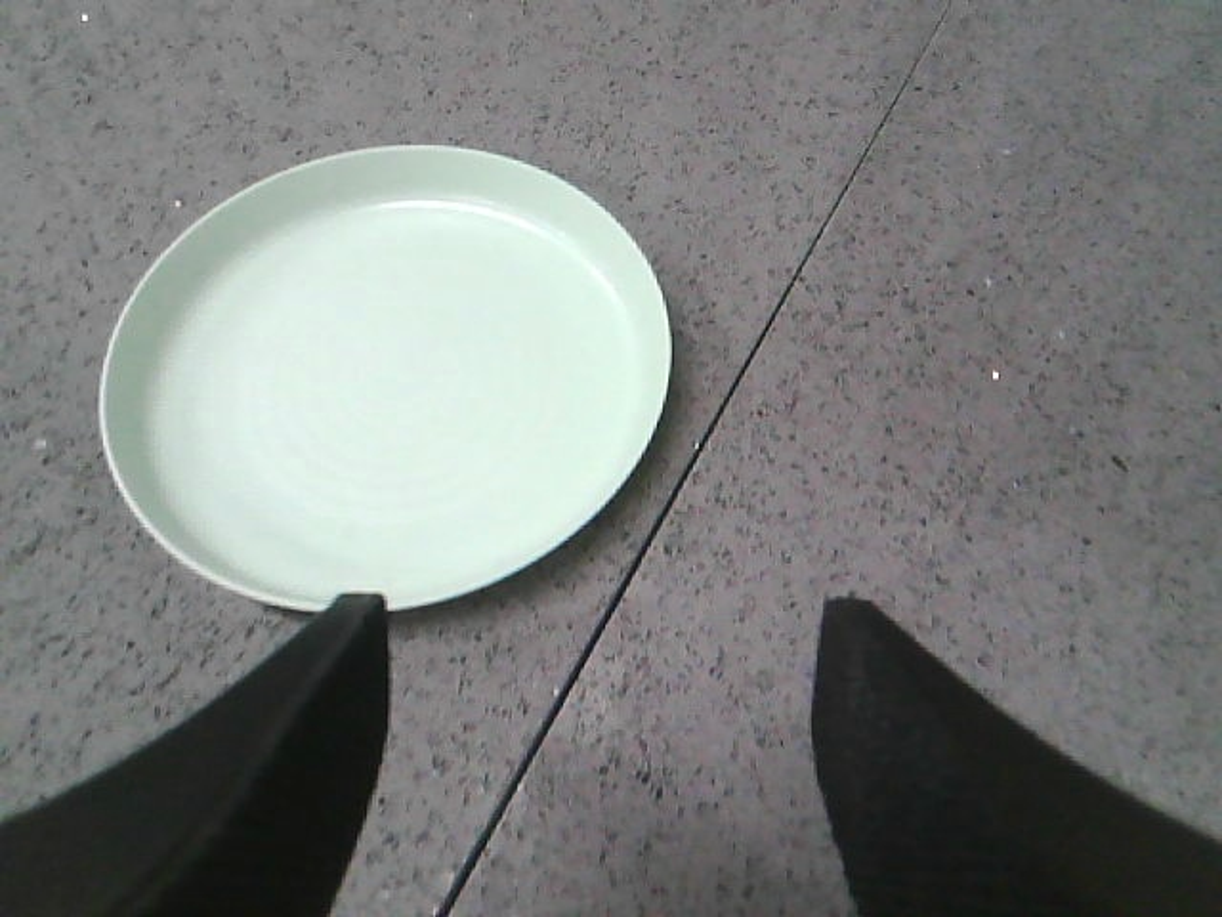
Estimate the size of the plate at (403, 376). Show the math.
Physical size ≈ 17.9 cm
Edge pixels: (101, 383), (666, 371)
Size in the image = √((666 - 101)² + (383 - 371)²) = 565 px
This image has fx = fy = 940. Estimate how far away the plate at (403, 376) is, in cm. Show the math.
Depth = focal length · physical size / size in the image = 940 · 17.9 / 565 = 29.8 cm
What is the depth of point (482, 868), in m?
0.25
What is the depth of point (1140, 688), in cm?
27.5
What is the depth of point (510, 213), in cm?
36.1
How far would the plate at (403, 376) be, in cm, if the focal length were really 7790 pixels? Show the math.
Depth = focal length · physical size / size in the image = 7790 · 17.9 / 565 = 246.8 cm
